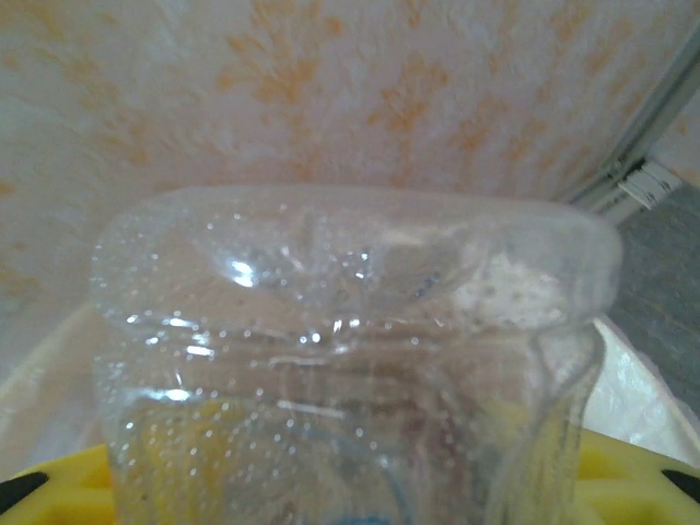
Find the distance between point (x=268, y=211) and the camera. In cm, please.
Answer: About 22.7 cm
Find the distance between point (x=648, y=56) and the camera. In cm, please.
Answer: About 41.2 cm
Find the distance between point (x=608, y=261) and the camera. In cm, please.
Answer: About 48.9 cm
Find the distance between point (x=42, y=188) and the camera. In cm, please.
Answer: About 15.4 cm
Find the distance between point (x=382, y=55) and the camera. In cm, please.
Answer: About 20.6 cm
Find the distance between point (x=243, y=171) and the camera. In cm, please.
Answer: About 20.8 cm
